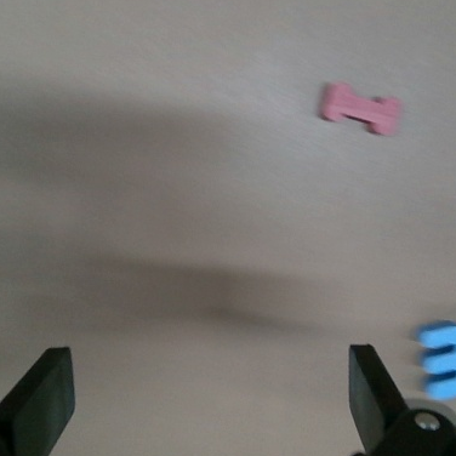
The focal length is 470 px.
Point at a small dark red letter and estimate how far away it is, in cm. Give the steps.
Location: (362, 109)
Opposite edges: (322, 97), (398, 118)
Span in the image = √((398 − 322)² + (118 − 97)²) = 79 px
Actual span ≈ 3.5 cm
Distance = focal length × actual span ÷ span in the image = 470 × 3.5 ÷ 79 = 20.8 cm
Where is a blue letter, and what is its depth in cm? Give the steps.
Location: (450, 358)
Opposite edges: (443, 322), (454, 398)
Span in the image = √((454 − 443)² + (398 − 322)²) = 77 px
Actual span ≈ 3.9 cm
Distance = focal length × actual span ÷ span in the image = 470 × 3.9 ÷ 77 = 23.8 cm
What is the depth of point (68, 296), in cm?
21.2
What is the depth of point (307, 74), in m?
0.210
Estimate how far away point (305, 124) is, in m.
0.213
